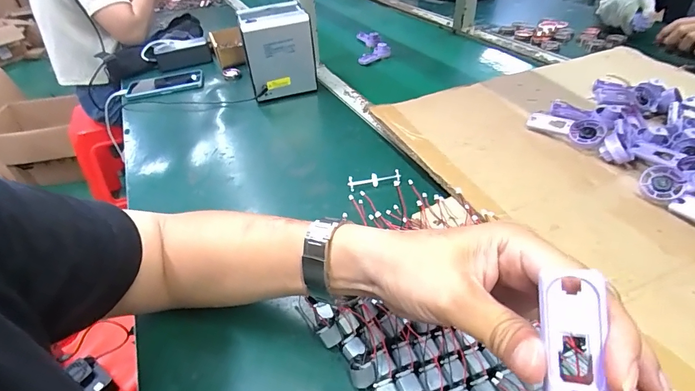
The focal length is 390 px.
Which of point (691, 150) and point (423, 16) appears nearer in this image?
point (691, 150)

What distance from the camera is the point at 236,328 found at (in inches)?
14.89

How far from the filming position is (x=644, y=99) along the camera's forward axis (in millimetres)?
619

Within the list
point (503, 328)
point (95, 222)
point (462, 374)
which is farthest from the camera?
point (462, 374)

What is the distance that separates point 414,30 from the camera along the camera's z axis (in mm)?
1135

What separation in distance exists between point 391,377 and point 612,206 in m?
0.338

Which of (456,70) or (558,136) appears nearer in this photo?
(558,136)

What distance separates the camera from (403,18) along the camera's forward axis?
1.206 m

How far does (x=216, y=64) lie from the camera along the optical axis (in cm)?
92.9

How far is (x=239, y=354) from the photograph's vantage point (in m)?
0.356

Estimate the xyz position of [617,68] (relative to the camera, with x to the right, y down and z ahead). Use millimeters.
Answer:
(492, -233, 751)

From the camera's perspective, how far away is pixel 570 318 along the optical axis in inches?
6.75

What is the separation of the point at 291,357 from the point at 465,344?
0.153 meters

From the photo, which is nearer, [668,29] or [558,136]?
[558,136]

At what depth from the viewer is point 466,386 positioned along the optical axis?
0.316 meters

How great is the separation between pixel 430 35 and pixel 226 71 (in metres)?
0.580

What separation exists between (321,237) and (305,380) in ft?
0.481

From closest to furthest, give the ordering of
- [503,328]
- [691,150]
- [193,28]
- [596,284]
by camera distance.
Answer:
[596,284], [503,328], [691,150], [193,28]

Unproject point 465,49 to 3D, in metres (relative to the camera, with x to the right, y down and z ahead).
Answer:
(0.286, -0.359, 0.974)

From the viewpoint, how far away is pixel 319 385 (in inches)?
13.19

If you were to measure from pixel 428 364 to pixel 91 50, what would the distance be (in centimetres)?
133.3

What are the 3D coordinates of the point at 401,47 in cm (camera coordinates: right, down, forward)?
(13.8, -38.6, 102.4)

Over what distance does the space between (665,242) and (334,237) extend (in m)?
0.369
